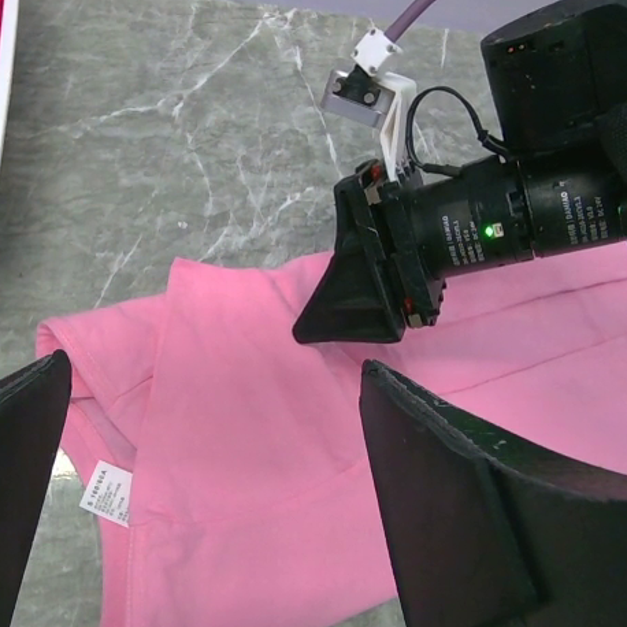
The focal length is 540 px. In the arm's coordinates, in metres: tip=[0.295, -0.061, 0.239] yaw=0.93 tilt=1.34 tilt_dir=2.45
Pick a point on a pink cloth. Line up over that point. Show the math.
Pink cloth: pixel (251, 453)
Going straight down, the gripper lands at: (157, 479)
Offset right in the image: about 0.061 m
Offset up in the image: about 0.018 m
Image right, in the arm's axes = (cos(yaw), sin(yaw)) = (cos(0.93), sin(0.93)) = (0.598, 0.802)
Image up, in the arm's axes = (-sin(yaw), cos(yaw)) = (-0.802, 0.598)
Move = offset right * image right + offset up * image up = 0.061 * (0.598, 0.802) + 0.018 * (-0.802, 0.598) = (0.022, 0.060) m
Target = tip + move = (0.295, -0.061) + (0.022, 0.060) = (0.317, -0.001) m
Length of the move = sqrt(0.022^2 + 0.060^2) = 0.064 m
Already lined up (within 0.02 m)? 0.064 >= 0.02, so no
